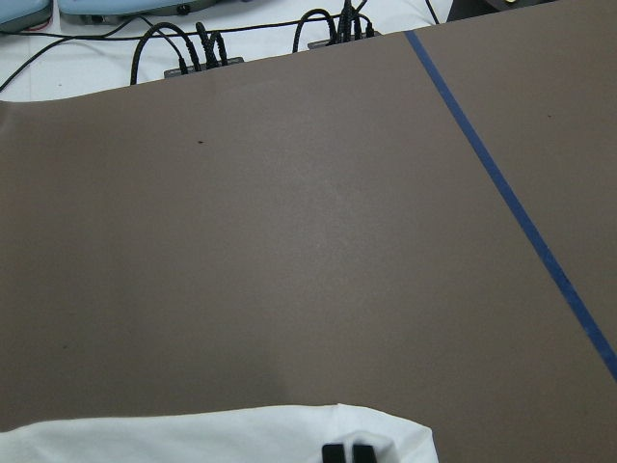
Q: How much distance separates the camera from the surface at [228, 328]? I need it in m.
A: Roughly 0.285 meters.
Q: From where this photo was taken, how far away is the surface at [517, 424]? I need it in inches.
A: Roughly 10.3 inches.
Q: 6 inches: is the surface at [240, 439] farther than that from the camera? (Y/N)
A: Y.
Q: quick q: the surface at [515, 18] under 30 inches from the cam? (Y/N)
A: Y.
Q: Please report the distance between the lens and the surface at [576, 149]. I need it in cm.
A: Roughly 36.4 centimeters.
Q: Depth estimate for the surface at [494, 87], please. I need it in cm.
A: Roughly 39.6 centimeters.
